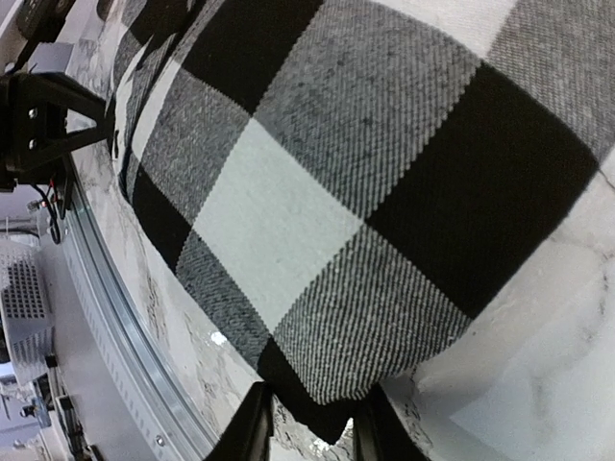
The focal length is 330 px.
**Quick one: depth of the surface at (94, 448)? Use a full sentence.**
In camera coordinates, the surface at (94, 448) has a depth of 409 millimetres.

**How much distance separates the camera from the surface at (119, 214)? Use a full sentence.**
The estimated depth of the surface at (119, 214) from the camera is 221 millimetres.

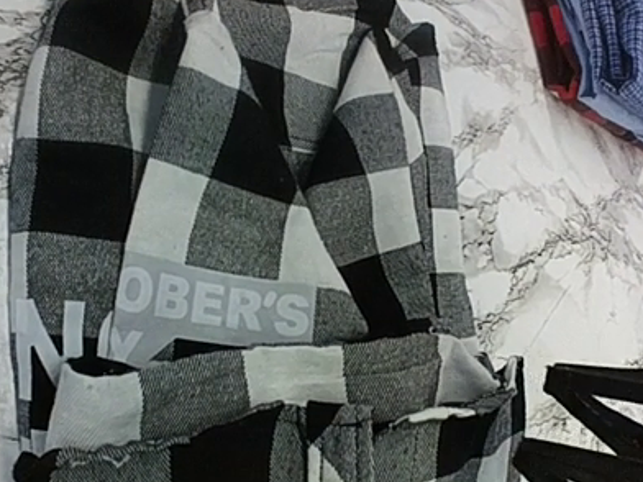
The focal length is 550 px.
**Quick one: depth of the surface at (619, 115)? Use a full sentence.**
In camera coordinates, the surface at (619, 115) has a depth of 429 millimetres.

**How much distance separates the camera from the surface at (33, 327)? Use a full sentence.**
The estimated depth of the surface at (33, 327) from the camera is 166 millimetres.

